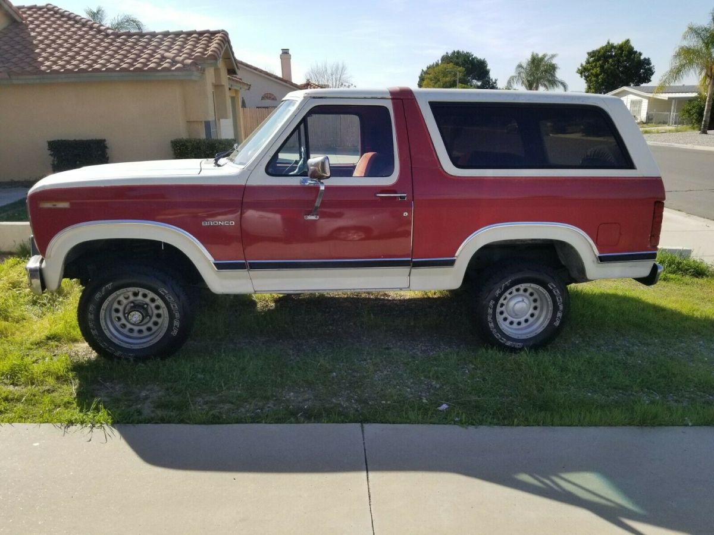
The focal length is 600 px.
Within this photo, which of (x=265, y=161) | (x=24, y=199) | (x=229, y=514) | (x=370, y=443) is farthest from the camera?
(x=24, y=199)

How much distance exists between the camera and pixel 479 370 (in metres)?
4.81

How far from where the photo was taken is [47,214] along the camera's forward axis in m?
4.45

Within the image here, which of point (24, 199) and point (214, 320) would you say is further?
point (24, 199)

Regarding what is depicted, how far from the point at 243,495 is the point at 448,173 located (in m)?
2.77

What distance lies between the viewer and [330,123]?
4859mm

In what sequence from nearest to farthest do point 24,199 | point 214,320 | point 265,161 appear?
point 265,161
point 214,320
point 24,199

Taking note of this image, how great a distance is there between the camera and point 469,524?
316 centimetres

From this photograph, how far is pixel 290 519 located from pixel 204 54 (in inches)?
540

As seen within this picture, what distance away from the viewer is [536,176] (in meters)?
4.79

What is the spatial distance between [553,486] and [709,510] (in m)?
0.81

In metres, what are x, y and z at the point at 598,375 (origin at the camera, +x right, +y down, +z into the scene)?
(1.91, 0.86, 4.78)

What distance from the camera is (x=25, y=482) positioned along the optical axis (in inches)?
135

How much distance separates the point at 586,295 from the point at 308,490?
4.35 meters

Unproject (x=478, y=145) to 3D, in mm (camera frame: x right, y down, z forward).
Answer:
(977, -981, 4840)

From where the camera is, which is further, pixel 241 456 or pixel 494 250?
pixel 494 250

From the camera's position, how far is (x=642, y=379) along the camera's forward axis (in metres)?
4.73

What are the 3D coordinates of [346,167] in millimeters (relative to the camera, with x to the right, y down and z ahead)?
(-87, -834, 5016)

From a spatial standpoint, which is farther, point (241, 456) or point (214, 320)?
point (214, 320)

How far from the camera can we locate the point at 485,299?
4996 mm

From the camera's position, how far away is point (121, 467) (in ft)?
11.7

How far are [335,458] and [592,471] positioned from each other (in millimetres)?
1543

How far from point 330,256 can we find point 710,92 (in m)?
45.0
